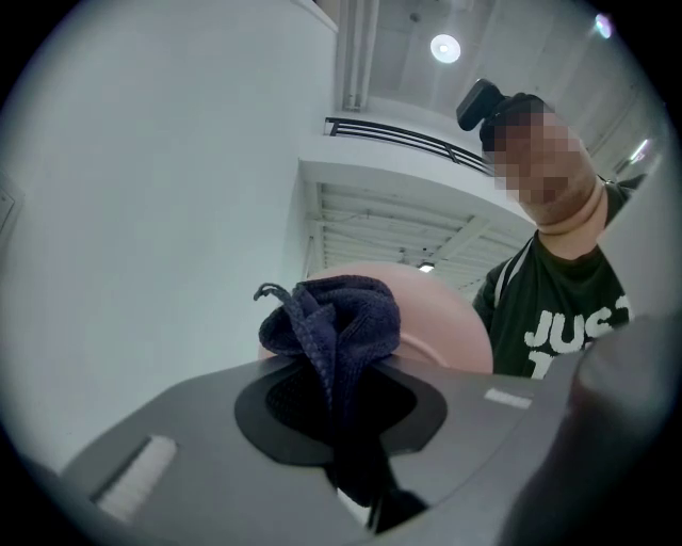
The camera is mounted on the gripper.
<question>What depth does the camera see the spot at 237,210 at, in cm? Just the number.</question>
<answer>53.0</answer>
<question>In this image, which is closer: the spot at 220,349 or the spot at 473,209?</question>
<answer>spot at 220,349</answer>
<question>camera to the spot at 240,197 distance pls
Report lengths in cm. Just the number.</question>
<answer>53.3</answer>
